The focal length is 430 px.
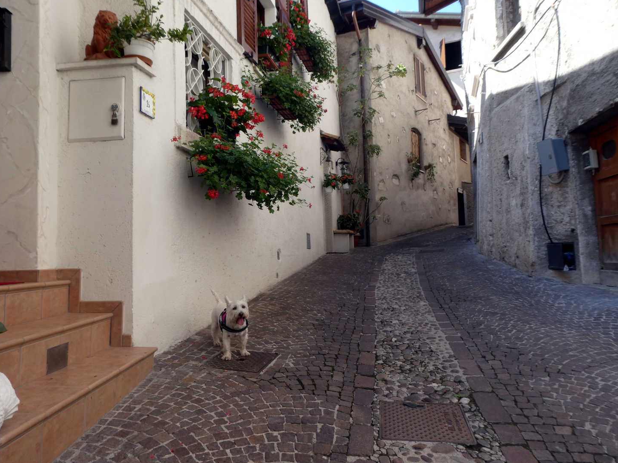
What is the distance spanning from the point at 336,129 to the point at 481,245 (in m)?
6.43

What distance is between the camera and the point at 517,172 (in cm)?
779

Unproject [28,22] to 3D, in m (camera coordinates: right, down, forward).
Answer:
(-2.37, -1.77, 3.63)

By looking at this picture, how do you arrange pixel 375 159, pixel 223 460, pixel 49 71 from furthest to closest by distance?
pixel 375 159, pixel 49 71, pixel 223 460

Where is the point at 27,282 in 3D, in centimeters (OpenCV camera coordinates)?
(-235, 43, 358)

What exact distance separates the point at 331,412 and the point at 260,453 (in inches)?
28.4

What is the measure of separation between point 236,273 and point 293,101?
10.5 feet

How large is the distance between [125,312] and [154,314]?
355 mm

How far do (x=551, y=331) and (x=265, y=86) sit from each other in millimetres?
5502

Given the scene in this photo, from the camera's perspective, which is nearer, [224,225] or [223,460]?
[223,460]

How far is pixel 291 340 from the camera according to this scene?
15.4 ft

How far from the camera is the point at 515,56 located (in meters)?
7.98

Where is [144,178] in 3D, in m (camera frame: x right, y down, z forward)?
(-1.54, -0.49, 3.99)

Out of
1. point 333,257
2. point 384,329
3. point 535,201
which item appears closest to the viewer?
point 384,329

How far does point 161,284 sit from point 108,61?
2106 millimetres

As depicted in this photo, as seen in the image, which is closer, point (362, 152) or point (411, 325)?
point (411, 325)

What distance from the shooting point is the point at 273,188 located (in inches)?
190

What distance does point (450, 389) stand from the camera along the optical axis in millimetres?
3506

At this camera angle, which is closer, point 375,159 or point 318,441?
point 318,441

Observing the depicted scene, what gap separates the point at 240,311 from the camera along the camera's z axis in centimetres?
401

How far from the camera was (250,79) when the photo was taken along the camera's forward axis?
6898 millimetres

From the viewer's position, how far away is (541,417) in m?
2.95

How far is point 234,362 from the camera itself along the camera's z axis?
13.1ft
